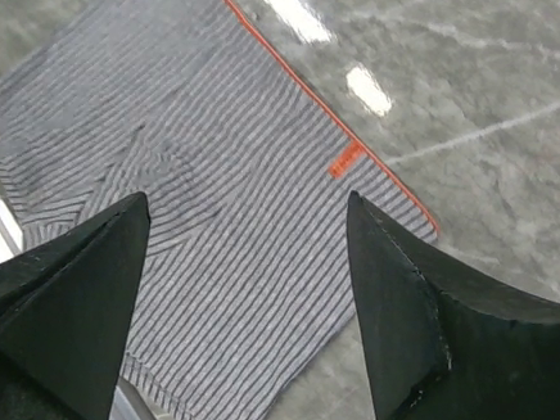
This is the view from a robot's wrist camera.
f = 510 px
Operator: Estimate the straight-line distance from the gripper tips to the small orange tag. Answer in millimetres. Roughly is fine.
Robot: 224 millimetres.
